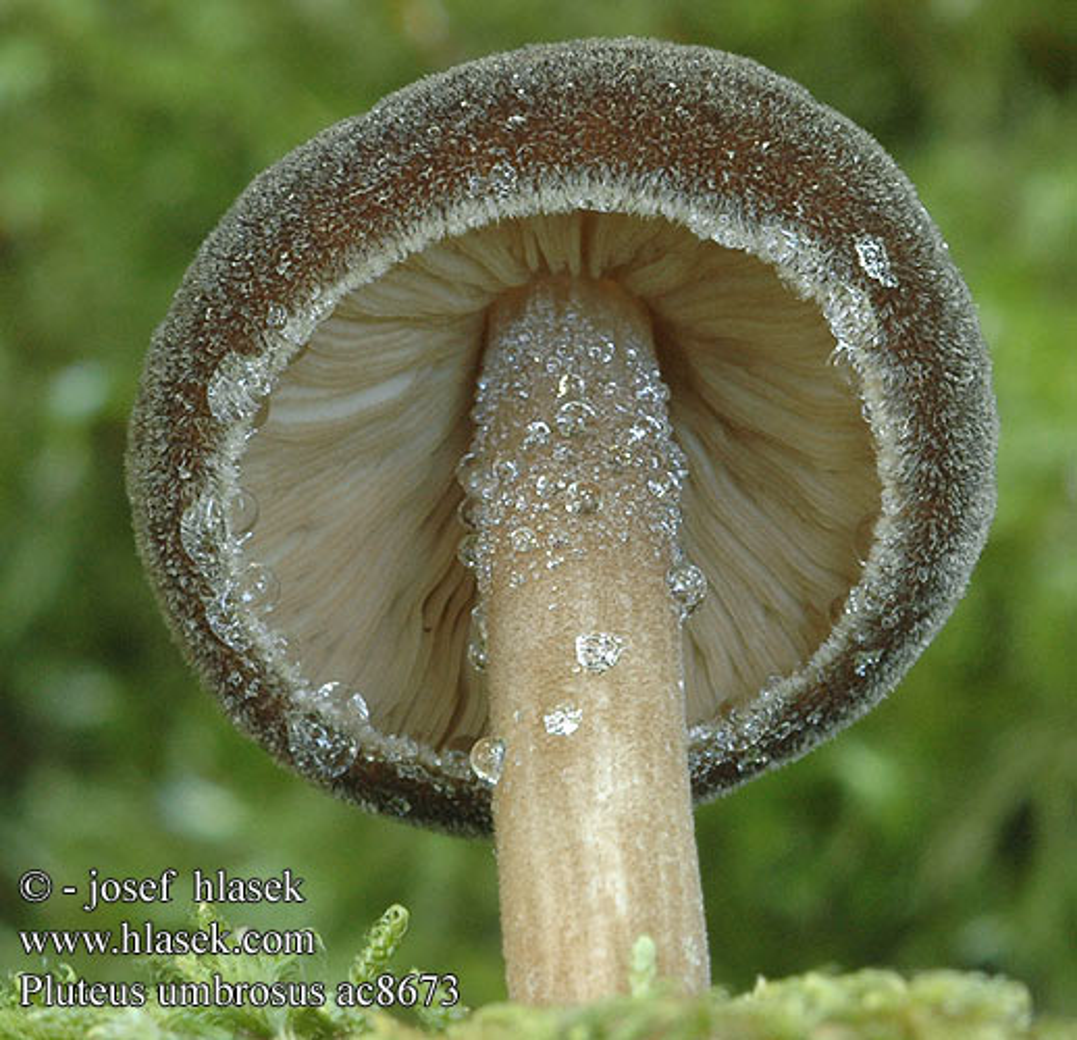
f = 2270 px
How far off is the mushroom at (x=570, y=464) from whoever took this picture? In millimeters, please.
114

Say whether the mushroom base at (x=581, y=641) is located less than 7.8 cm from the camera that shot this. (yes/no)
No

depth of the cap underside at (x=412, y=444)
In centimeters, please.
13.1

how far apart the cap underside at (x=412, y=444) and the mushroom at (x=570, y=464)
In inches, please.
0.7

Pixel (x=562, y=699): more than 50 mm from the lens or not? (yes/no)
Yes

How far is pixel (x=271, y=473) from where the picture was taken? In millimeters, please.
125

